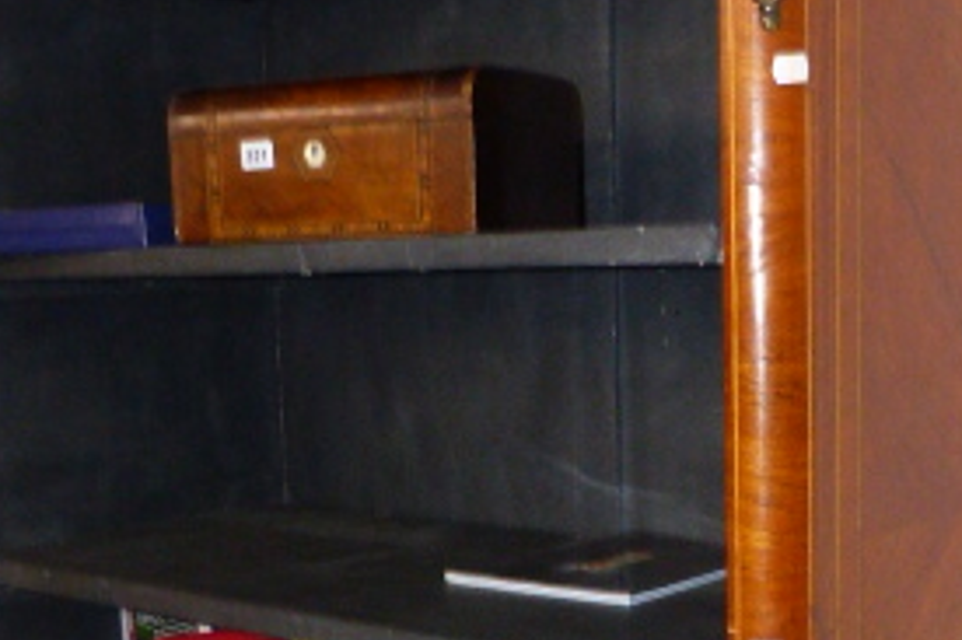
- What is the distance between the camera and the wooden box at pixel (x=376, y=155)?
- 225.8 cm
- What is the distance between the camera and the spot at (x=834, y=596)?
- 191.1 cm
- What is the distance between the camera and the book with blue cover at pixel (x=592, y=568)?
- 242.1 cm
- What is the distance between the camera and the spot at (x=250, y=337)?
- 295.0 cm
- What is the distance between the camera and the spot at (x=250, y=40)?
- 291.2 cm
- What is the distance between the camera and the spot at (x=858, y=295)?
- 189.6 cm
